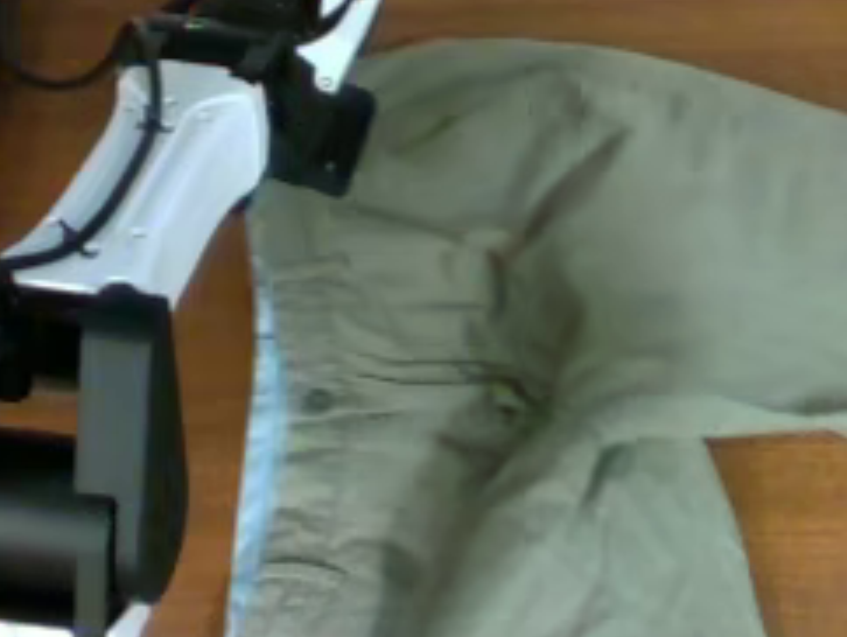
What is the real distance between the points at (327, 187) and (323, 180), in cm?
0.5
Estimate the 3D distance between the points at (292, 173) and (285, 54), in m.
0.175
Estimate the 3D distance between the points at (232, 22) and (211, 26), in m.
0.010
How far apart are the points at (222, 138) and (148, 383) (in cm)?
16.4
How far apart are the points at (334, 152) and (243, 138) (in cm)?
20.9
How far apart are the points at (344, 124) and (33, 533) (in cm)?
40.0
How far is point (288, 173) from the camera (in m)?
0.932
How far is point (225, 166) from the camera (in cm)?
71.3
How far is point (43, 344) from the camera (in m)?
0.612
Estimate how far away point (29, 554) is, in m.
0.596
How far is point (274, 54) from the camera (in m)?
0.753
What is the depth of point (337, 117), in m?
0.931
